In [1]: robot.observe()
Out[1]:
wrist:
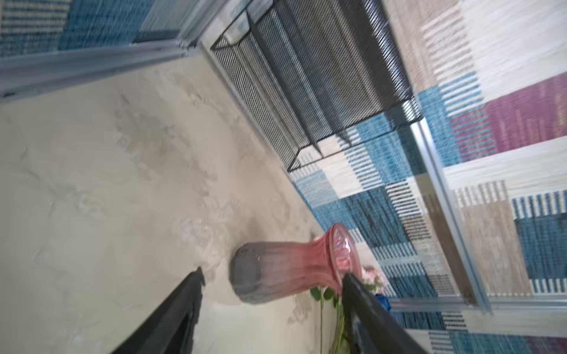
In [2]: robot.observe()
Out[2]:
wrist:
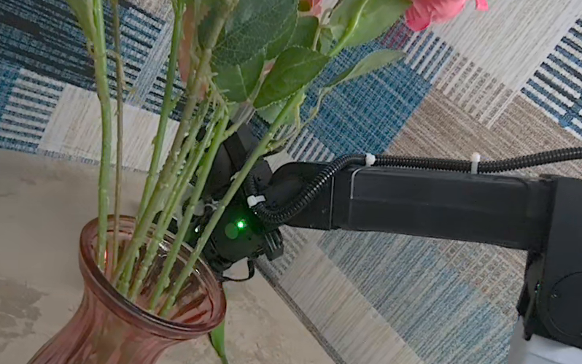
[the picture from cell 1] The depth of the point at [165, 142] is 0.37m.
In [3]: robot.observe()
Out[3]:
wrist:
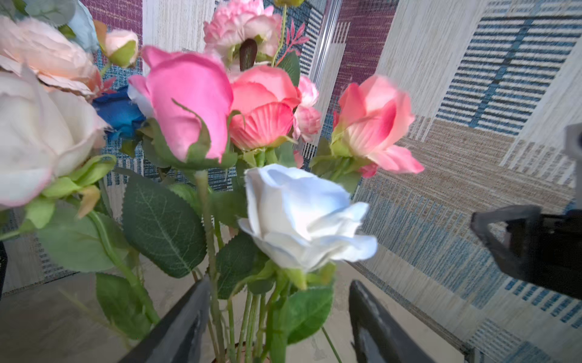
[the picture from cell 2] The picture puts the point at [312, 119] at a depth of 0.98m.
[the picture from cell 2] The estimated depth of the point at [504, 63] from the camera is 0.79m.
